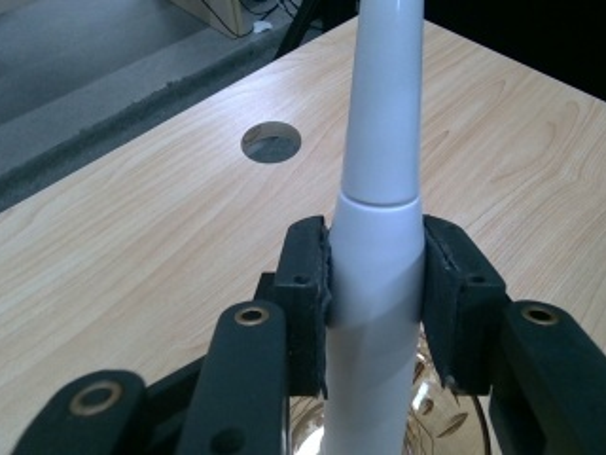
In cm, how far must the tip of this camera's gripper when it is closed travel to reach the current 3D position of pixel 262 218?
19.0

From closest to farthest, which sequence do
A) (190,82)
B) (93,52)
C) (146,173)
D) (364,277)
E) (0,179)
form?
1. (364,277)
2. (146,173)
3. (0,179)
4. (190,82)
5. (93,52)

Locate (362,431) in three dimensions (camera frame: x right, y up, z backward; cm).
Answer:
(1.7, -5.6, -11.2)

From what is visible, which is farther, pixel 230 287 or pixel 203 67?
pixel 203 67

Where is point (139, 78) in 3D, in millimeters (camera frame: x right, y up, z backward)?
(-534, 487, -1376)

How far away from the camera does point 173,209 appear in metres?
0.30

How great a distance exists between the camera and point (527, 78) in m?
0.38

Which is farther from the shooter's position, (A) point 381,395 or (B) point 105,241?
(B) point 105,241

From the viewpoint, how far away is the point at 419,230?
0.09 metres

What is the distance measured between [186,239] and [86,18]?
1.71m

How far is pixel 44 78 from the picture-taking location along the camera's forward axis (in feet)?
4.58

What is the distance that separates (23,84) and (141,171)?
1.37 metres

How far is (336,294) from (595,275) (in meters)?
0.25

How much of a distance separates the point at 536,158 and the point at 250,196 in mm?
230

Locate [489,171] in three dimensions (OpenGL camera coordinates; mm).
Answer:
(147, 44, -314)

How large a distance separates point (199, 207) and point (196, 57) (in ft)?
4.28

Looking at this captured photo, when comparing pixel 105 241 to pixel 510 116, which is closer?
pixel 105 241

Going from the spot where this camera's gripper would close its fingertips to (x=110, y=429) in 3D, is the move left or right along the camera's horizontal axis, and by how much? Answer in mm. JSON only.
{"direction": "left", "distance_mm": 41}

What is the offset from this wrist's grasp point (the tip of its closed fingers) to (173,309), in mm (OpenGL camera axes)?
(-97, -43, -146)

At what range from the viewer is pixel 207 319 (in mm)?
254

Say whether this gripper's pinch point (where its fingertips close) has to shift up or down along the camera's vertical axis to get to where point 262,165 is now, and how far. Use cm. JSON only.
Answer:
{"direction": "up", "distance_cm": 5.6}

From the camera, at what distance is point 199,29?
154.5 cm

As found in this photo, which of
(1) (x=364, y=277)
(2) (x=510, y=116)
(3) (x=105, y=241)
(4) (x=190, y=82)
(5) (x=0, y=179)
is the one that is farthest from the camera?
(4) (x=190, y=82)

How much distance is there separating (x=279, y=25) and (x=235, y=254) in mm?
1482

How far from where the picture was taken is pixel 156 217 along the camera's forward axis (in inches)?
11.86

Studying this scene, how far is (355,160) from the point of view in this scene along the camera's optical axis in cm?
8.5

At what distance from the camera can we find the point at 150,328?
25.2cm
